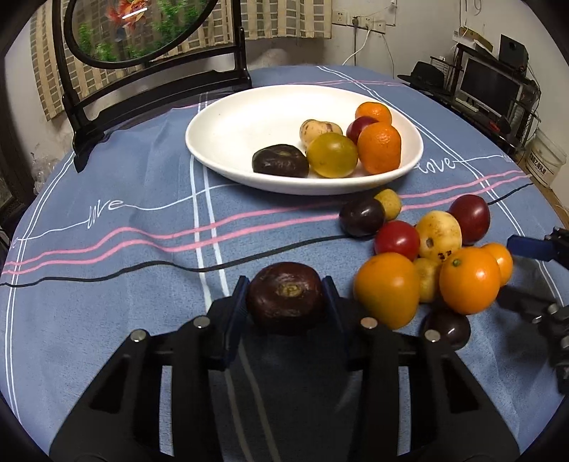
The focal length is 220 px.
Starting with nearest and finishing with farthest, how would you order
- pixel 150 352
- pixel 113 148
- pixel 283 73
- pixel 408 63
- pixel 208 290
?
pixel 150 352
pixel 208 290
pixel 113 148
pixel 283 73
pixel 408 63

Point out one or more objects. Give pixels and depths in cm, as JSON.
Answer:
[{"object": "yellow speckled fruit", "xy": [439, 234], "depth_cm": 11.3}, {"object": "dark red plum", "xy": [469, 219], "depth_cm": 12.2}, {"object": "dark purple plum", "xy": [361, 218], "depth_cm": 13.0}, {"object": "dark purple fruit", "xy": [280, 161], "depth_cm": 15.3}, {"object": "blue striped cloth", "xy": [135, 231], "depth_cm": 14.1}, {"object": "small yellow fruit", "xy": [389, 203], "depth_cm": 14.3}]

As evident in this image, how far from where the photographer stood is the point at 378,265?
10.0 cm

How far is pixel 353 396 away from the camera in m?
0.083

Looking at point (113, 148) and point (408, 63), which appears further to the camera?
point (408, 63)

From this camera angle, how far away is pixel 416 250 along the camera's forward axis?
0.380 feet

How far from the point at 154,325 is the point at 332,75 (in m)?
0.537

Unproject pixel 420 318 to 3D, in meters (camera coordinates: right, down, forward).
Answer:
(0.085, 0.057, 0.107)

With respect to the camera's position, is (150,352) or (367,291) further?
(367,291)

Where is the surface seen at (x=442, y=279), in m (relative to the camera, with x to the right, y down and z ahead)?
(0.084, 0.029, 0.091)

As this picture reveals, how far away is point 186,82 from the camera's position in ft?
1.000

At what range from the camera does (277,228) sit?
0.495ft

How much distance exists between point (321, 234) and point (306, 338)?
0.233ft

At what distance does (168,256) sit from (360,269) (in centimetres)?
12.4

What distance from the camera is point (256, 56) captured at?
78.2 cm

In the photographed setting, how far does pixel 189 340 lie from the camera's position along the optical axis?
0.213 feet

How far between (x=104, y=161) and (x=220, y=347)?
1.100 ft

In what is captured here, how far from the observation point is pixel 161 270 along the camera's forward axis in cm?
12.5
